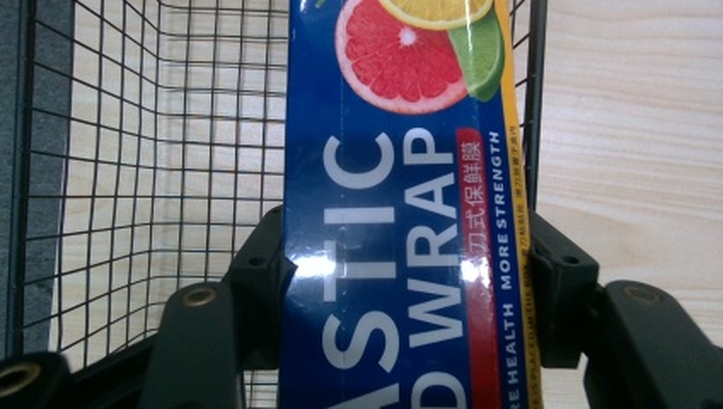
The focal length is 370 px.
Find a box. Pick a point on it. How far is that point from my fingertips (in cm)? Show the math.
Where the fingertips would meet: pixel (393, 229), depth: about 11.4 cm
Box: pixel (410, 311), depth: about 7.2 cm
Ahead = object depth - fingertip depth = 7.2 - 11.4 = -4.2 cm
Right of the fingertips: about 0.0 cm
Down from the fingertips: about 1.3 cm
Distance = sqrt(ahead^2 + right^2 + down^2) = sqrt((-4.2)^2 + 0.0^2 + 1.3^2) = 4.4 cm
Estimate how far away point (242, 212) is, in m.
0.181
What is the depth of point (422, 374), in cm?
6.9
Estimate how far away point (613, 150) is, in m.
0.190
